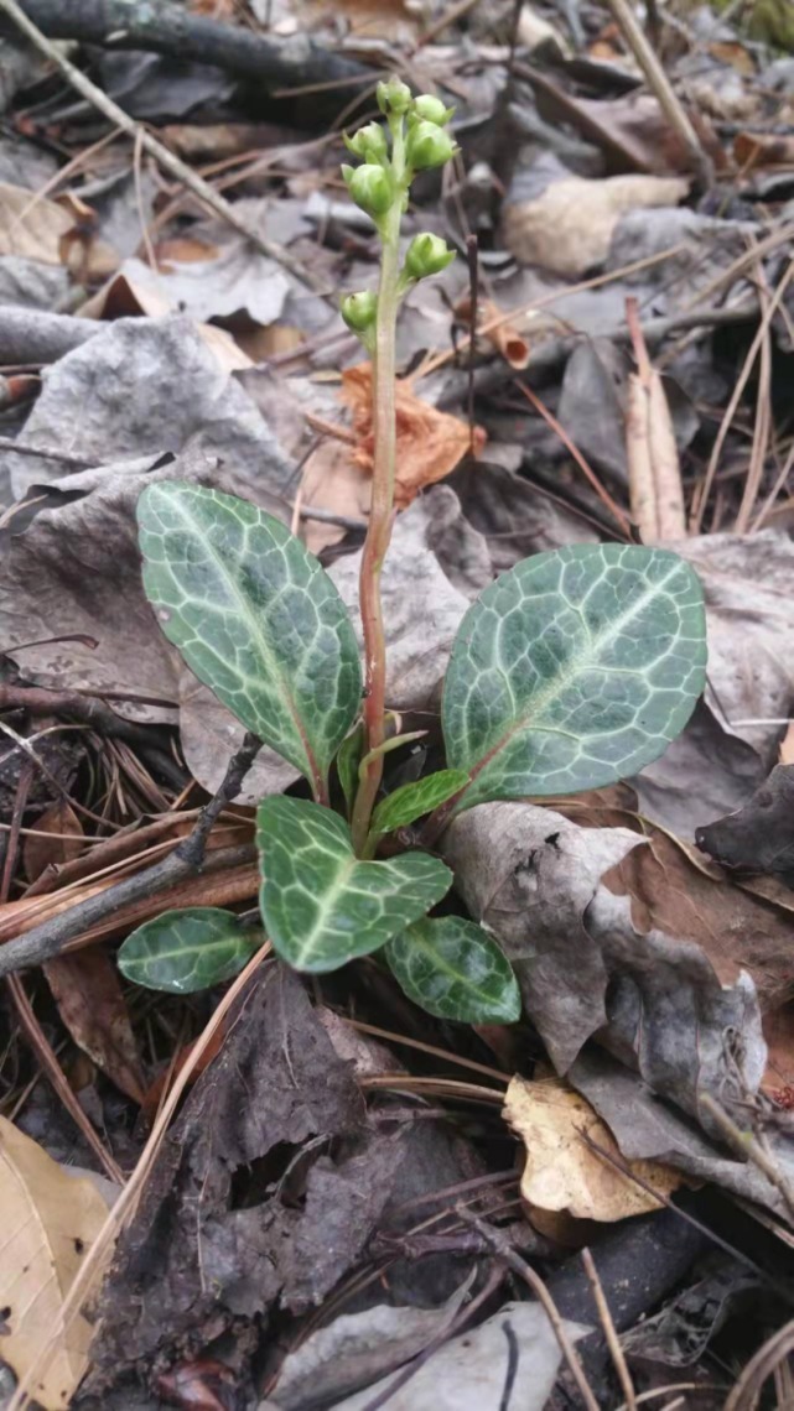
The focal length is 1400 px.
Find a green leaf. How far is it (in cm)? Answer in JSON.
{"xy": [253, 618], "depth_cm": 27.6}
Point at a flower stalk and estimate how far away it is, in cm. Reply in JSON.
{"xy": [382, 350], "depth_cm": 25.4}
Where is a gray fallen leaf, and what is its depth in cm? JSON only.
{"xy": [598, 953], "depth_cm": 25.4}
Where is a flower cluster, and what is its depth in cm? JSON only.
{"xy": [393, 183], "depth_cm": 25.5}
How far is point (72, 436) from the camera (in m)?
0.357
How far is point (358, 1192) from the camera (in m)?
0.243
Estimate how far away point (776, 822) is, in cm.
27.9
